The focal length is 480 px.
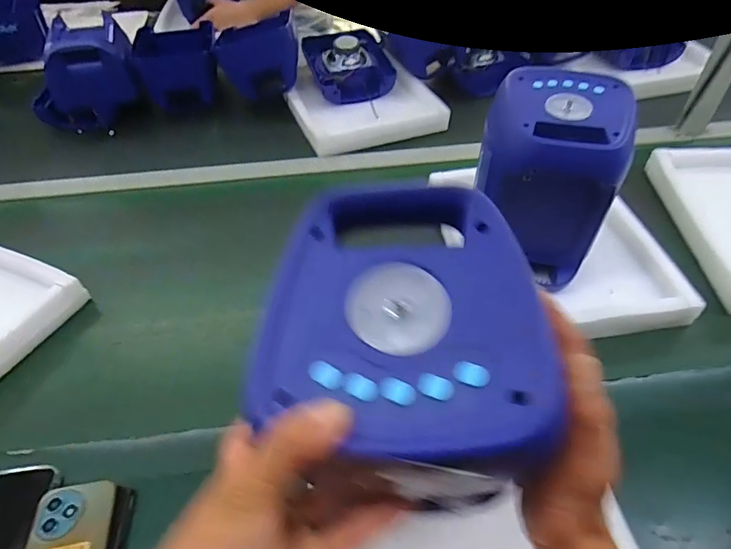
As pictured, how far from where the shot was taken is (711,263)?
2.341 feet

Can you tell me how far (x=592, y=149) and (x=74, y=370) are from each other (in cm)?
72.0

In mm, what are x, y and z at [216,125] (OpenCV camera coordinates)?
(-357, -355, 1151)

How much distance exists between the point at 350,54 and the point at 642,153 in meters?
0.664

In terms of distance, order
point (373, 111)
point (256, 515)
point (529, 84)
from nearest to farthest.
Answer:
point (256, 515) < point (529, 84) < point (373, 111)

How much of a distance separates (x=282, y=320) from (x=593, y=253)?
62.7 cm

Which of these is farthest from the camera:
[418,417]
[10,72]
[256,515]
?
[10,72]

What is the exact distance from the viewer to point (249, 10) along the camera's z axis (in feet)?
4.557

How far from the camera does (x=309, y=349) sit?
246mm

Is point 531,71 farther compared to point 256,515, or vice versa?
point 531,71

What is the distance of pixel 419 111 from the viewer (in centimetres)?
105.3

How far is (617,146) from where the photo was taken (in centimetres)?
52.2

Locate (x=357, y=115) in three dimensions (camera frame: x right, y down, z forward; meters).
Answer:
(-0.016, -0.347, 1.049)

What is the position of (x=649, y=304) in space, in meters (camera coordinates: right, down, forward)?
(0.393, 0.041, 0.665)

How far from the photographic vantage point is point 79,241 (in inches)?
33.89

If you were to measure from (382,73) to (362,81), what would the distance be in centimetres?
5.5

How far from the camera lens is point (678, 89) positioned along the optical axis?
0.997m

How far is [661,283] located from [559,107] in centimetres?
29.9

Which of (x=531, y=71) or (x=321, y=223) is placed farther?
(x=531, y=71)

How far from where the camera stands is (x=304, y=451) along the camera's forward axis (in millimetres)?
210

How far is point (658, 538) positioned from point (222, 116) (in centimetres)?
112.6

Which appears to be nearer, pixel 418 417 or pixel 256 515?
pixel 256 515

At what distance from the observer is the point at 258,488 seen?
0.201 meters
